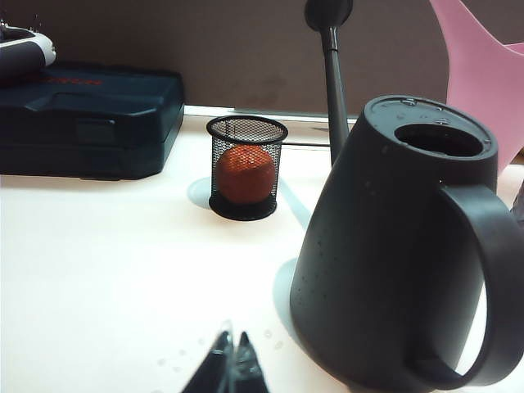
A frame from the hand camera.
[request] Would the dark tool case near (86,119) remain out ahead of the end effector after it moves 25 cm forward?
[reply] yes
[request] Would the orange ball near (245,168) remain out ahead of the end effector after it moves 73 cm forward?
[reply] no
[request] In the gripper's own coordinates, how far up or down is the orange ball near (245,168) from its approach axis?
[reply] down 8.7 cm
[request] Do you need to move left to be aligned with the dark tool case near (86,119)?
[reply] yes
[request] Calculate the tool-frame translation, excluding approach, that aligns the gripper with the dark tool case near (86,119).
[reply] left 20.9 cm and down 5.3 cm
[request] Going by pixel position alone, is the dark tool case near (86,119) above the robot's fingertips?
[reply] yes
